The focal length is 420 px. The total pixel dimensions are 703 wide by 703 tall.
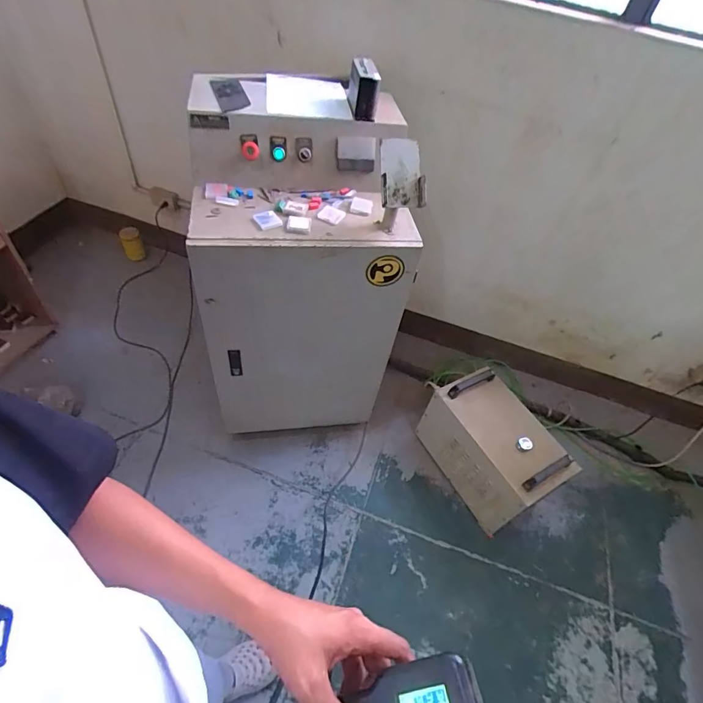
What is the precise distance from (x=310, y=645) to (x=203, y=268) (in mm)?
843

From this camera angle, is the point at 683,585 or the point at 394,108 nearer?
the point at 394,108

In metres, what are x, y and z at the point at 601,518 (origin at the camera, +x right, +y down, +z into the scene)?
(0.980, 0.656, 1.640)

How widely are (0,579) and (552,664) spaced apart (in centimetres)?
161.5

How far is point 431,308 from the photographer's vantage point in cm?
192.7

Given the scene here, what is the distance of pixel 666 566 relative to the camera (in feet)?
5.051

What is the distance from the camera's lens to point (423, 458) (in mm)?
1689

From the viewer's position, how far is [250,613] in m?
0.347

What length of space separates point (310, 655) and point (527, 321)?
5.755ft

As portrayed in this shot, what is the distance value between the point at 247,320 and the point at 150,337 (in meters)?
1.060

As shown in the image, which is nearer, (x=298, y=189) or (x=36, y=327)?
(x=298, y=189)

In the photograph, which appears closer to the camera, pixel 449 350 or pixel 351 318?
pixel 351 318

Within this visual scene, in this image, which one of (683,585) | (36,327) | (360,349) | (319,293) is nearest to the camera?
(319,293)

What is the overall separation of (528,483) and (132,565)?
1.239 meters

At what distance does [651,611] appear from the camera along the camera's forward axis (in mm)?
1442

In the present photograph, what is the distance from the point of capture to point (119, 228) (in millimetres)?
2205

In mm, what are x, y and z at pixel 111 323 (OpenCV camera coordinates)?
(-1148, -133, 2000)

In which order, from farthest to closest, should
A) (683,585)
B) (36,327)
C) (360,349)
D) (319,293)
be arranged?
(36,327), (683,585), (360,349), (319,293)

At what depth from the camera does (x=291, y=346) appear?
119.1 cm

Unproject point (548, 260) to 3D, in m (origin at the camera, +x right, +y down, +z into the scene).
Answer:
(0.783, -0.361, 1.661)

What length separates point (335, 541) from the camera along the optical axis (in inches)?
56.66

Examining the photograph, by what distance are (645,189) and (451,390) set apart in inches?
36.20

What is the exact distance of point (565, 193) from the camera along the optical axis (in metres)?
1.482
